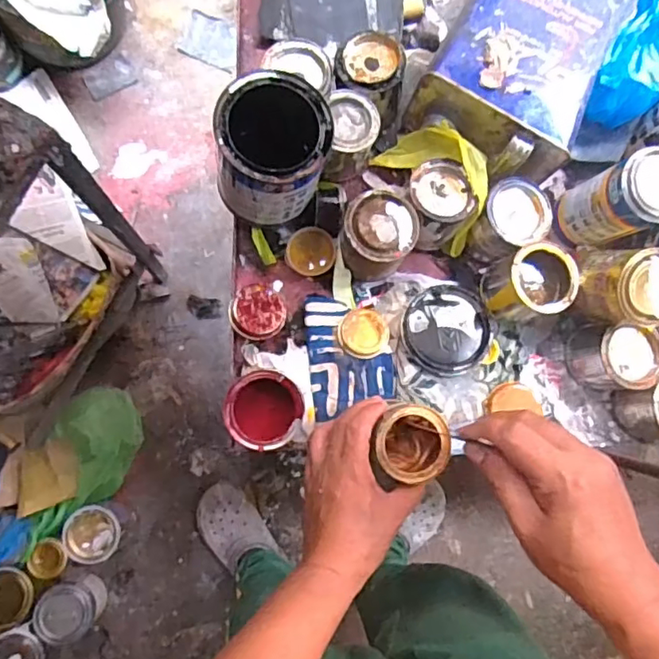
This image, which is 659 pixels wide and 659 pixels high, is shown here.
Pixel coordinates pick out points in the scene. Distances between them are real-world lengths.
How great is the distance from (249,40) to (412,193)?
26.8 centimetres

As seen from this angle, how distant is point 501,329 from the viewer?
628 millimetres

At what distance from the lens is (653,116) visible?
613 millimetres

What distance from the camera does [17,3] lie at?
3.659 feet

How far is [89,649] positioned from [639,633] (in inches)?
45.76

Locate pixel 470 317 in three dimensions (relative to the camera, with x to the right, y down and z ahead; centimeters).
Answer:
(15.3, -1.3, 62.8)

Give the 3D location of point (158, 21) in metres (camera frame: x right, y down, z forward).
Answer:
(-0.398, -0.720, 1.349)

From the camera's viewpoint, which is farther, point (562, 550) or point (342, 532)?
point (342, 532)

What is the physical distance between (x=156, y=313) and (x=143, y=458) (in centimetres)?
31.1

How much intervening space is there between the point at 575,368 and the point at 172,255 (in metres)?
0.935

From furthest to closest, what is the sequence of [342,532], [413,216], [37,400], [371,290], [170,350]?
[170,350] → [37,400] → [371,290] → [413,216] → [342,532]

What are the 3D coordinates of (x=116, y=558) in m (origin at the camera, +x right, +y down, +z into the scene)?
(-0.446, 0.479, 1.209)

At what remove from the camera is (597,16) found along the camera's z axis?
568mm

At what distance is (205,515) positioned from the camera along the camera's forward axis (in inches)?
47.14

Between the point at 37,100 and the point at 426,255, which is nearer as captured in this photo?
the point at 426,255

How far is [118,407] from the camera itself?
1.150 metres

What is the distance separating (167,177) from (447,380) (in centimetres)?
93.3

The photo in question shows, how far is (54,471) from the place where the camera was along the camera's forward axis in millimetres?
1072

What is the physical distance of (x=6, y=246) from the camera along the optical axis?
0.964 meters

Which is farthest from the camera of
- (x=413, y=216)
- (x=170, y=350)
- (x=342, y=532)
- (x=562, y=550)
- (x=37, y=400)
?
(x=170, y=350)

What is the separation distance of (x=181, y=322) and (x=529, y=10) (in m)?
0.932

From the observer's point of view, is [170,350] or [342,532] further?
[170,350]

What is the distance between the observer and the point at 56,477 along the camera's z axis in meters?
1.077
